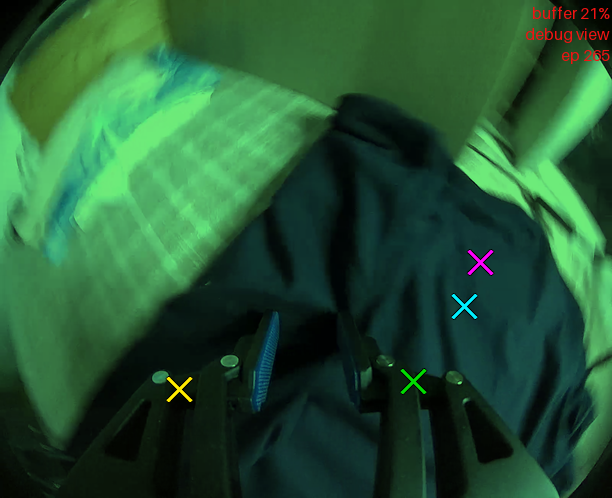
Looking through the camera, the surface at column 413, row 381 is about 6.5 cm away.
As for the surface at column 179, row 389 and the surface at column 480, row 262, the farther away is the surface at column 480, row 262.
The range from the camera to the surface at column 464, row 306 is 12.9 cm.
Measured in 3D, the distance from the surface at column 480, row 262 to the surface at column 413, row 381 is 12.2 cm.
